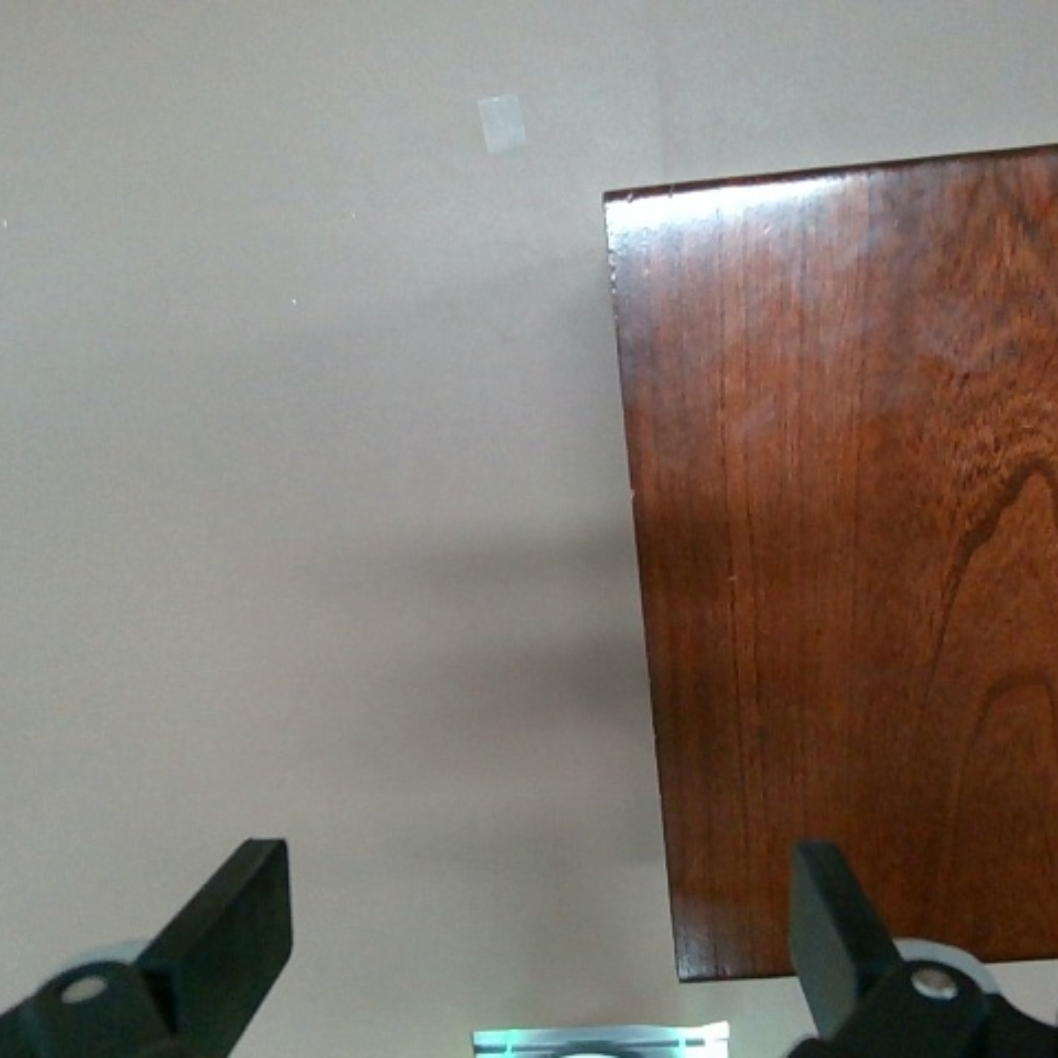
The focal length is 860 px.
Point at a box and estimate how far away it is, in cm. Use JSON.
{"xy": [964, 552], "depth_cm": 33.5}
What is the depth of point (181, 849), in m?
0.620
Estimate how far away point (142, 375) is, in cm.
53.8
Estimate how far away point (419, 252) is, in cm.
51.4
